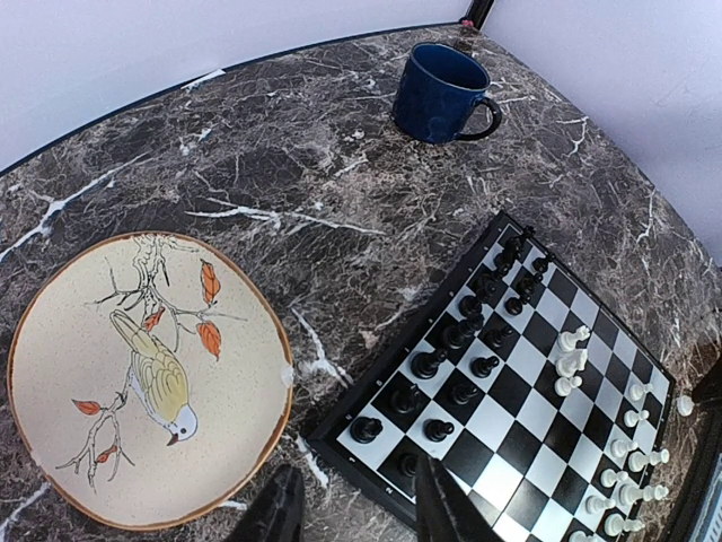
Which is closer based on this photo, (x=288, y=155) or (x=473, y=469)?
(x=473, y=469)

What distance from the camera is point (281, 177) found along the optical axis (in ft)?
1.123

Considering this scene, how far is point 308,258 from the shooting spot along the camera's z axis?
0.308 metres

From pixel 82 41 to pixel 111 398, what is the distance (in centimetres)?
33.4

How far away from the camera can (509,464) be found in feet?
0.791

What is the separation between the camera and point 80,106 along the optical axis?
12.88 inches

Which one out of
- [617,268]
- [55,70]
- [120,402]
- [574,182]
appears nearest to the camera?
[120,402]

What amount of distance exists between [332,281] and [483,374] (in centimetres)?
13.5

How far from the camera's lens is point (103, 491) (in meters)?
0.178

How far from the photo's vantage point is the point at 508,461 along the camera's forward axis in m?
0.242

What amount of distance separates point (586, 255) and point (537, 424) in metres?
0.221

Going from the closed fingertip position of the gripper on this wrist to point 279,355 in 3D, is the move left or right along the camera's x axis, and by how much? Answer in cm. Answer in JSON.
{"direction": "left", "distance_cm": 4.8}

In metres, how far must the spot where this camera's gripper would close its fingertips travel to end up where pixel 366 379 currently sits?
0.163

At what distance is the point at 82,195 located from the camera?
288mm

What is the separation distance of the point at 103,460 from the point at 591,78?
2.806 feet

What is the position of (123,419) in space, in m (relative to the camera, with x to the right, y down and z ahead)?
(-0.148, 0.095, 0.209)

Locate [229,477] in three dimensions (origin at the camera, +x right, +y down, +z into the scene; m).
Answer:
(-0.072, 0.121, 0.201)

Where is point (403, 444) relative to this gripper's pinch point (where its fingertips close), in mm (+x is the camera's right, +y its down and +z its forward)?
(32, 59, 144)

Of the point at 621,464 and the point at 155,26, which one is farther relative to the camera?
the point at 155,26

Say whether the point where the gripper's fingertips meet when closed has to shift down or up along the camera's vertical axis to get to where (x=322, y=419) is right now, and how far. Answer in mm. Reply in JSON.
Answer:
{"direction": "down", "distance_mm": 45}

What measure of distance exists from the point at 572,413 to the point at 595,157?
0.420 meters

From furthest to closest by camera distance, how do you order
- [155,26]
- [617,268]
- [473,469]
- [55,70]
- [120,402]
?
[617,268] > [155,26] > [55,70] > [473,469] > [120,402]

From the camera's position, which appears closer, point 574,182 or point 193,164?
point 193,164

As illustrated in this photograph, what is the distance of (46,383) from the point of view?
0.653 ft

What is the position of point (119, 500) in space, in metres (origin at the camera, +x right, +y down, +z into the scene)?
(-0.141, 0.138, 0.178)

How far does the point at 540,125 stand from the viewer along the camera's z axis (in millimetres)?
498

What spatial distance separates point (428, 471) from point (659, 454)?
0.984 ft
